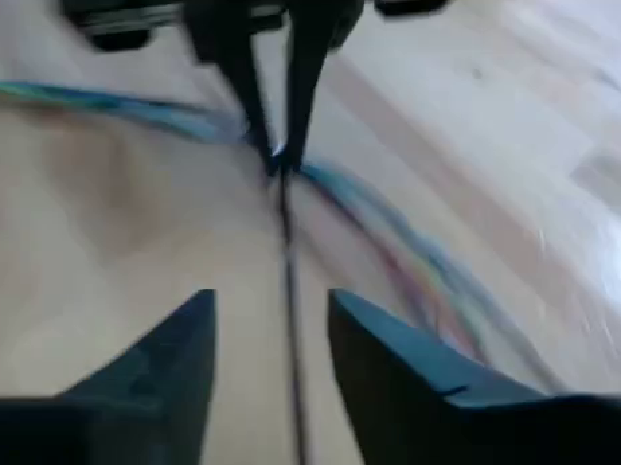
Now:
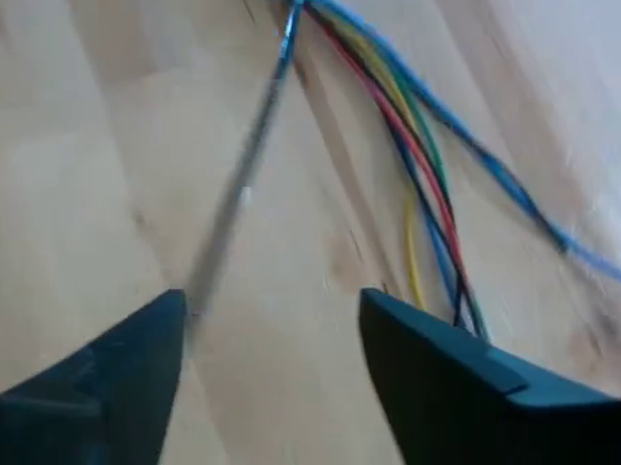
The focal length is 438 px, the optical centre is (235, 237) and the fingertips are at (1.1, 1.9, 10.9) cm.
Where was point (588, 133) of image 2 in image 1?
[549, 217]
